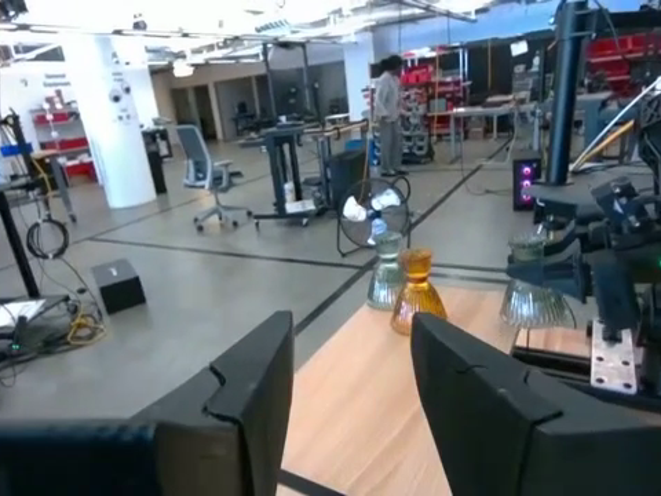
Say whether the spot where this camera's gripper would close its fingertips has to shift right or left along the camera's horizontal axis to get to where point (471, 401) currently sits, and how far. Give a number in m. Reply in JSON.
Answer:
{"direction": "right", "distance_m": 0.018}

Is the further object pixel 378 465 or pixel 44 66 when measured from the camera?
pixel 44 66

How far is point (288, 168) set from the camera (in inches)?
202.44

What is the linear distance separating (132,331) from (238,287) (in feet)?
2.598

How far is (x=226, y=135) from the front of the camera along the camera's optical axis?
619.6cm

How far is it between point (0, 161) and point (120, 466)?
3.391 metres

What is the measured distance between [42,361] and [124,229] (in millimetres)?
2762

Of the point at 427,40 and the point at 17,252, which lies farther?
the point at 427,40

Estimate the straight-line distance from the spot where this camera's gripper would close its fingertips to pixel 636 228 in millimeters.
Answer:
404

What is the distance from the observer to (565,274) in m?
0.445

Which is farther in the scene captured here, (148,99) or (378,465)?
(148,99)

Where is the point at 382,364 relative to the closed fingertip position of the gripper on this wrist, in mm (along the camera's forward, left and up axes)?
(365, -48, -103)

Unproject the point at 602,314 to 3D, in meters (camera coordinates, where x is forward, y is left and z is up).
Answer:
(0.398, -0.239, -0.059)

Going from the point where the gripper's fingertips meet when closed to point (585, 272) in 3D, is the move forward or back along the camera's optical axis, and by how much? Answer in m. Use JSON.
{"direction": "forward", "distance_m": 0.314}

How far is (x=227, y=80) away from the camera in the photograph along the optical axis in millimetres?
6045

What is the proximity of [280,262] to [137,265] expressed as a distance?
135.5 cm

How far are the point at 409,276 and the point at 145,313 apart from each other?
9.403 ft

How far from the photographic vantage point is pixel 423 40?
587.3cm

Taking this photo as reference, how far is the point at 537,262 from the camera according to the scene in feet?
1.530

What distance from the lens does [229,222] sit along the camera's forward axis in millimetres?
4825

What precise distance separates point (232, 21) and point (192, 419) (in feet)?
21.742

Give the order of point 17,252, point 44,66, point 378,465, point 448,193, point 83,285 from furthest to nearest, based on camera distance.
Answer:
point 44,66
point 448,193
point 83,285
point 17,252
point 378,465

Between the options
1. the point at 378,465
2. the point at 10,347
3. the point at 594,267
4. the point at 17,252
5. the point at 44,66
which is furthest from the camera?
the point at 44,66

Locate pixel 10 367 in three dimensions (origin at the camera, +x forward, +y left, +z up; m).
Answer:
(2.529, 1.891, -0.703)

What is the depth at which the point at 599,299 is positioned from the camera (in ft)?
1.295

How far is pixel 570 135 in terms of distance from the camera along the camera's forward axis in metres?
1.089

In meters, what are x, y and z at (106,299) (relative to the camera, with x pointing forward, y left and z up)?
(3.048, 1.568, -0.361)
